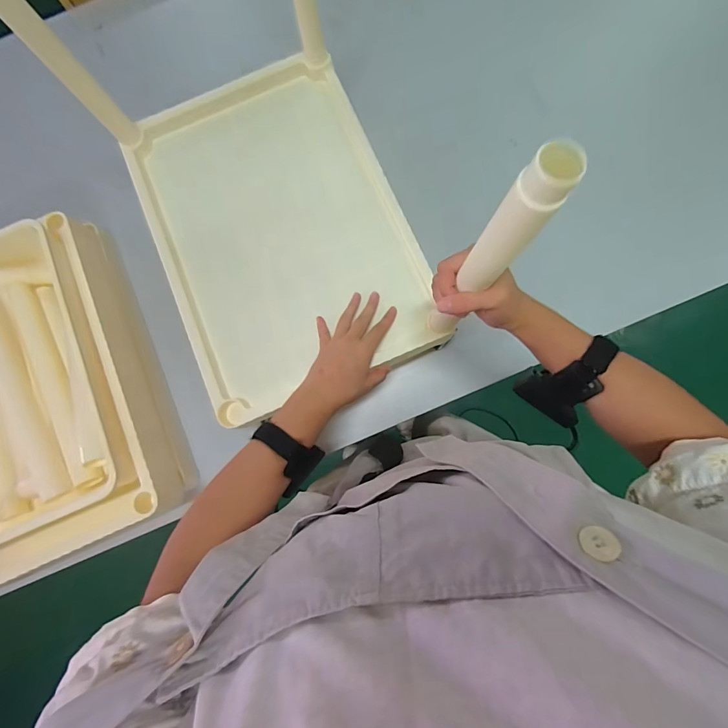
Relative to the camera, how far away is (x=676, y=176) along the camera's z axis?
1.003 m

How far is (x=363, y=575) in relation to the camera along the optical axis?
0.667 feet

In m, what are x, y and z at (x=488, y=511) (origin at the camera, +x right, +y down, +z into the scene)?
(0.070, 0.083, 0.216)

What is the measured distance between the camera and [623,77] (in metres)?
1.006

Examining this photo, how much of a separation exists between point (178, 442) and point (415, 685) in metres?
0.548

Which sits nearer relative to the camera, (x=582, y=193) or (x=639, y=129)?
(x=639, y=129)

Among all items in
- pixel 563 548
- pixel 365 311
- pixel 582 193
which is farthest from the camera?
pixel 582 193

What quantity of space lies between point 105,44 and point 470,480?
102.4cm

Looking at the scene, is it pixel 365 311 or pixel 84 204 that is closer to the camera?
pixel 365 311

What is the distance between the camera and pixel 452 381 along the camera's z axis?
23.25 inches

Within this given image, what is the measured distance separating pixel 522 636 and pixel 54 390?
0.597 metres

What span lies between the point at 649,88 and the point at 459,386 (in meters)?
1.021

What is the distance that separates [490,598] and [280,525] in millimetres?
178

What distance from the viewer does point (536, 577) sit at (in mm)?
181

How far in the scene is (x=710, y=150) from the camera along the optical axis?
93.3 cm

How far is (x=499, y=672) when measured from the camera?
153 mm

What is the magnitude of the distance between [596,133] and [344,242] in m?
1.028

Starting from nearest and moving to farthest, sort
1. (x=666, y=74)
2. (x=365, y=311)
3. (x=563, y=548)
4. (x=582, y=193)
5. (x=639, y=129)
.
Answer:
(x=563, y=548), (x=365, y=311), (x=666, y=74), (x=639, y=129), (x=582, y=193)

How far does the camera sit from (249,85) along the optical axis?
1.951 feet

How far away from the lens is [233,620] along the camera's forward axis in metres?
0.211

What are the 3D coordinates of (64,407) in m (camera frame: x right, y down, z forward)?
(-0.393, 0.057, 0.503)

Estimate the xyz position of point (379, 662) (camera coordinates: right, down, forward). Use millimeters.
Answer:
(7, 130, 167)

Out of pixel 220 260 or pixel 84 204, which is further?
pixel 84 204
